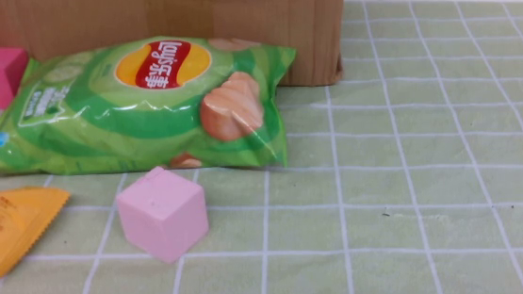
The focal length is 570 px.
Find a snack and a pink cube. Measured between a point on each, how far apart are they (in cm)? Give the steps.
Snack: pixel (24, 227), depth ≈ 33.3 cm
Pink cube: pixel (162, 211), depth ≈ 31.7 cm
Offset in the image plane ≈ 8.4 cm
Depth offset = 33.3 - 31.7 = 1.6 cm
Distance = sqrt(offset in the image plane^2 + depth offset^2) = sqrt(8.4^2 + 1.6^2) = 8.6 cm
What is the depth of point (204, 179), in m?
0.393
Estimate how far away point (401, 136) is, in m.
0.435
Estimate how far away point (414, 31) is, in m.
0.568
